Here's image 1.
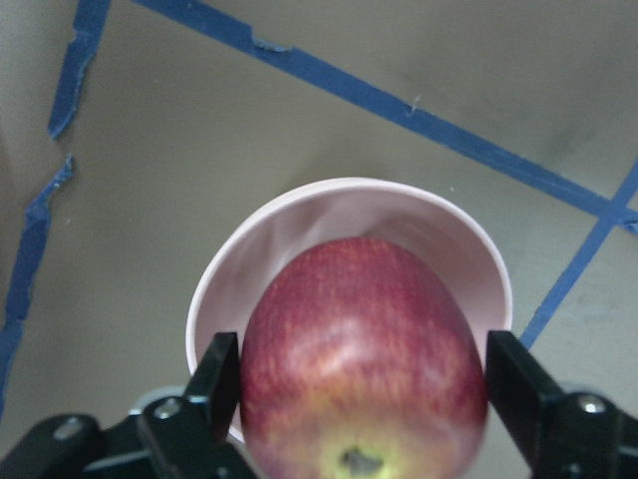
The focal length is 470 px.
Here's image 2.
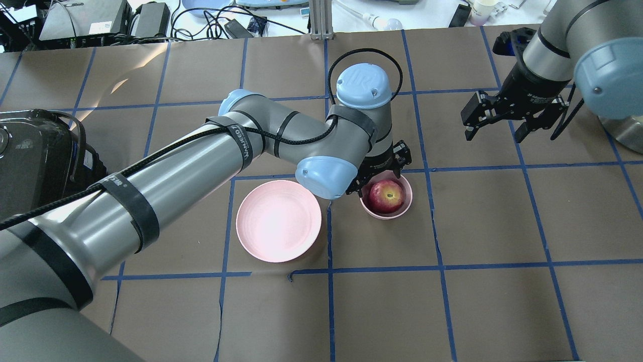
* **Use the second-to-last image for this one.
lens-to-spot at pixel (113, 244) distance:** 7.8 in
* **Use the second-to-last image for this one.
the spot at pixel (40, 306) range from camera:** 8.0 in
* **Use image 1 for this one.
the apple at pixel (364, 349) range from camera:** 4.9 in
